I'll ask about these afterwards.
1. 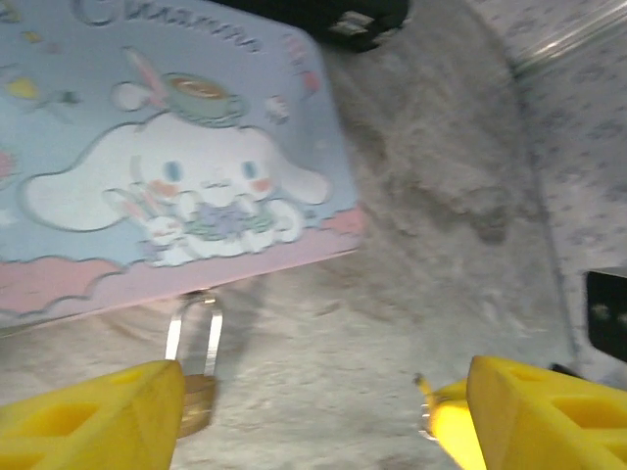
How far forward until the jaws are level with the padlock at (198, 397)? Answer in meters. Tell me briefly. Something like 0.064 m.
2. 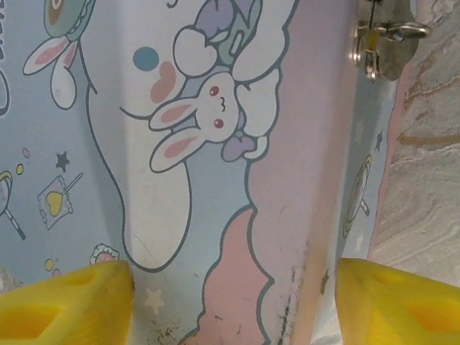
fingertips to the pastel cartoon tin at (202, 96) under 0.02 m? no
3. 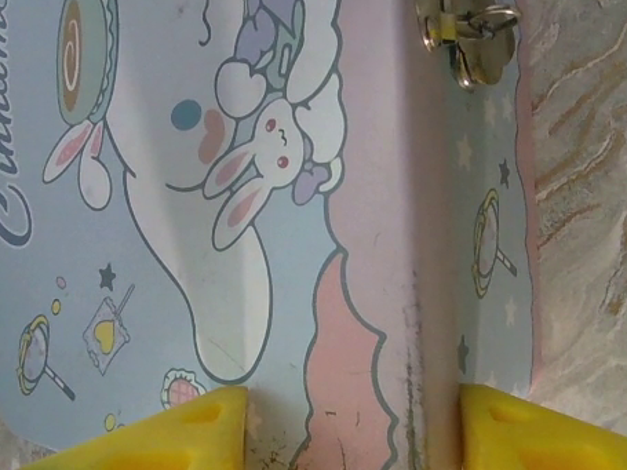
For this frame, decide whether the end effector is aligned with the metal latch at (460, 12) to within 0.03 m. no
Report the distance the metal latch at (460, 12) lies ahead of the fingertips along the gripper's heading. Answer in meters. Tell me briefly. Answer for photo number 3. Roughly 0.032 m.
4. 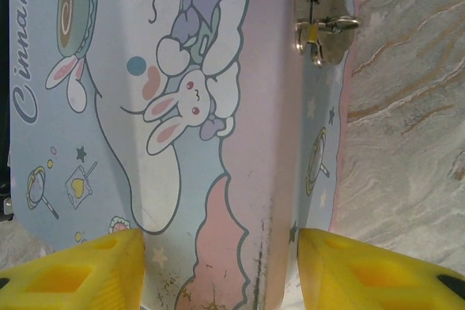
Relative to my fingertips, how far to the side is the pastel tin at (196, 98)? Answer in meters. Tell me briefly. Probably 0.006 m left.
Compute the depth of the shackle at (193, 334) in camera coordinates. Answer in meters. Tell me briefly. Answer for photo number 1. Looks like 0.213 m.
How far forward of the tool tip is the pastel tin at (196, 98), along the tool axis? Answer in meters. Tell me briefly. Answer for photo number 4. Approximately 0.010 m.
